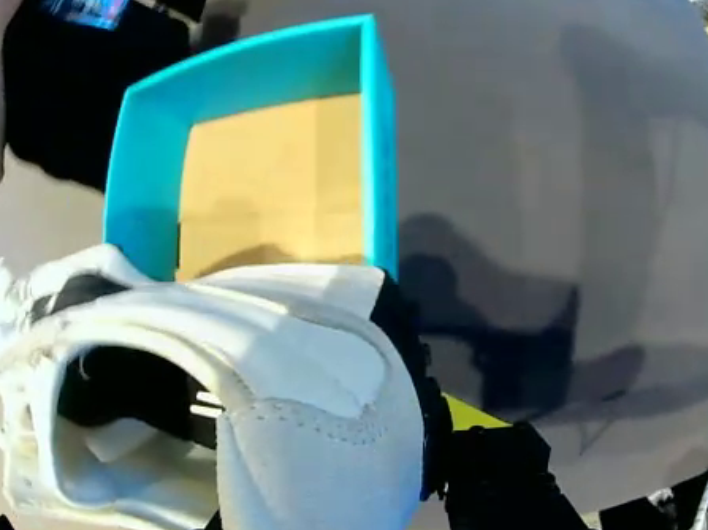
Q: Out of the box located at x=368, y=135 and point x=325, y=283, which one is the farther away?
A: the box located at x=368, y=135
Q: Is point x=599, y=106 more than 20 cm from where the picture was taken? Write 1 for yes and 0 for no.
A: 1
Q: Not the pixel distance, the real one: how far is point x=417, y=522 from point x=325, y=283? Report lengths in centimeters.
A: 44.2 cm
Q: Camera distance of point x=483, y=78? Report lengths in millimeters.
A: 343 mm
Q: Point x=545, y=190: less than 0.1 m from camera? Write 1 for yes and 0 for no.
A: 0
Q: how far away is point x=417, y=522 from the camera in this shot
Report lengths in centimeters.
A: 36.1 cm
